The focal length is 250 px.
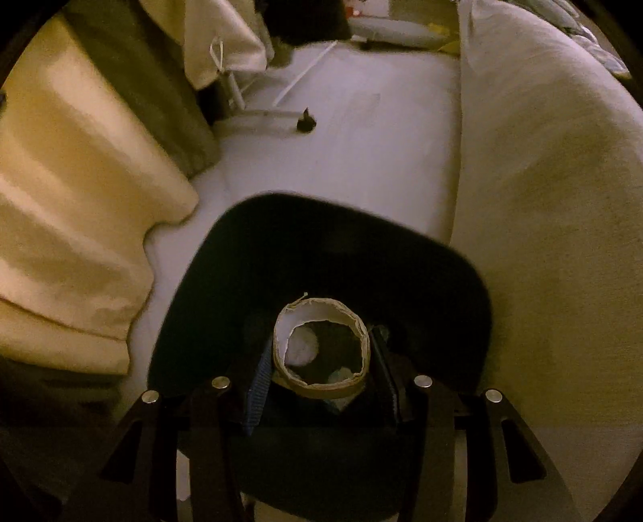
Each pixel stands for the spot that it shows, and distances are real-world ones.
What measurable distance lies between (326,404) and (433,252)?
0.32 metres

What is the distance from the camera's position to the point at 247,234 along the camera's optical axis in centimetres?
19.8

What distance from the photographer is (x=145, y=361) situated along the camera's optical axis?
0.45m

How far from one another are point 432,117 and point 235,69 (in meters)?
0.55

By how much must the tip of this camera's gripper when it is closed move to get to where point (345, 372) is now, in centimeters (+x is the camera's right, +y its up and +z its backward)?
(3.9, -12.7, -24.0)

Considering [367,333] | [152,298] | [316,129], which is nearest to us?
[367,333]

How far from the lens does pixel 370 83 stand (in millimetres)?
621

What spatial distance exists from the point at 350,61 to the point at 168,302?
995 mm

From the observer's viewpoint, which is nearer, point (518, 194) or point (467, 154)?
point (518, 194)

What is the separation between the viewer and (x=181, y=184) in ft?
1.47

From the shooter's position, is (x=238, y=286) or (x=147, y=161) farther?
(x=147, y=161)

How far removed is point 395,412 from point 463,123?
2.038 ft

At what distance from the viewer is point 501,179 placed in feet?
0.66

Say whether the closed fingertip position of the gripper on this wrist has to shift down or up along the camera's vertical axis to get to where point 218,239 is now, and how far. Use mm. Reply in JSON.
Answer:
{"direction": "up", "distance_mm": 60}

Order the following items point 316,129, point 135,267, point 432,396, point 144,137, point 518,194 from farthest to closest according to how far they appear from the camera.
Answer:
point 316,129 > point 135,267 > point 144,137 > point 518,194 > point 432,396

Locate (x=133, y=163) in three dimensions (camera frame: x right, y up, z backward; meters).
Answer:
(-0.330, 0.188, -0.311)

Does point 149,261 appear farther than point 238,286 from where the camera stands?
Yes

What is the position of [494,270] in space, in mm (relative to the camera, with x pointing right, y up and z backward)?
(149, 0, -175)

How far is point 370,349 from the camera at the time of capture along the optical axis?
10.9 centimetres

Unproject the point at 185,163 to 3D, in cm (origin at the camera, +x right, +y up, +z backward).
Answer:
(-33.0, 26.1, -49.9)

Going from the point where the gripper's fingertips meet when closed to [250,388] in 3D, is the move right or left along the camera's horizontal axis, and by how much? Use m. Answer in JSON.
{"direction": "left", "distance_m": 0.024}

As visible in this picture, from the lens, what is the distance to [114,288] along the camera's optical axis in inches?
14.71

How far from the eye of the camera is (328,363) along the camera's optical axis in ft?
1.25

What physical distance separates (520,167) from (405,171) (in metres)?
0.36

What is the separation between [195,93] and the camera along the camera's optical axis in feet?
1.25

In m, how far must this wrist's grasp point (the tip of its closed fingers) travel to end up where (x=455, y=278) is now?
0.10

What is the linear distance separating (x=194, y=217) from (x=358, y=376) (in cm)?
55.9
